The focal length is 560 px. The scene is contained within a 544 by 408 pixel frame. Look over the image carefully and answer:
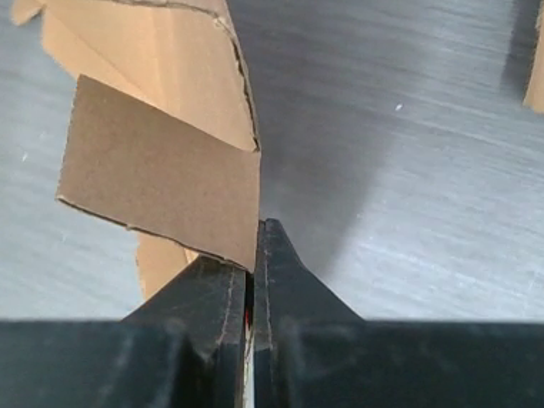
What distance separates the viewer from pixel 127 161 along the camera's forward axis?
0.09 meters

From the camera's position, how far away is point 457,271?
35.1cm

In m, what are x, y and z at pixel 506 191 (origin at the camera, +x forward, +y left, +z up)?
(0.334, -0.139, 0.008)

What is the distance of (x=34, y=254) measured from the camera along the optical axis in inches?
17.09

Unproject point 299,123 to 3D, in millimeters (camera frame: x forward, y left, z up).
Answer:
(359, -17, 53)

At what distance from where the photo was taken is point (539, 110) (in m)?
0.31

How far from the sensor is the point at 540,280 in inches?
13.33

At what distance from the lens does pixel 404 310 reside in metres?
0.36

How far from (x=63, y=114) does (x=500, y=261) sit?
315mm

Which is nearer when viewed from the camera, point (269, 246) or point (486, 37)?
point (269, 246)

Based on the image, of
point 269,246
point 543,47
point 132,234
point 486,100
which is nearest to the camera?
point 269,246

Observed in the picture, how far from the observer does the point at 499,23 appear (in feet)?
1.04

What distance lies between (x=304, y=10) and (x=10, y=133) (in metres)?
0.24

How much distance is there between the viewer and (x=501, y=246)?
1.118 ft

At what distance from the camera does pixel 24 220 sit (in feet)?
1.41

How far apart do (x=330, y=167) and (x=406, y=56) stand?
0.273ft

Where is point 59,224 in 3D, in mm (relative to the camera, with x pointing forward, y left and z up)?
(423, 161, -15)

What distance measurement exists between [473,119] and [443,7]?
68 millimetres

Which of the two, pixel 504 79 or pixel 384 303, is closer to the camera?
pixel 504 79

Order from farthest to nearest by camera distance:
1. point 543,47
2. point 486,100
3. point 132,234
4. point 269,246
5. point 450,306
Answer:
point 132,234 > point 450,306 > point 486,100 > point 543,47 > point 269,246

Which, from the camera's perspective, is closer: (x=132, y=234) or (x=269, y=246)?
(x=269, y=246)

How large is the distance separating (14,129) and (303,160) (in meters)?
0.23

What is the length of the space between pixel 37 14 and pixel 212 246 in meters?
0.37
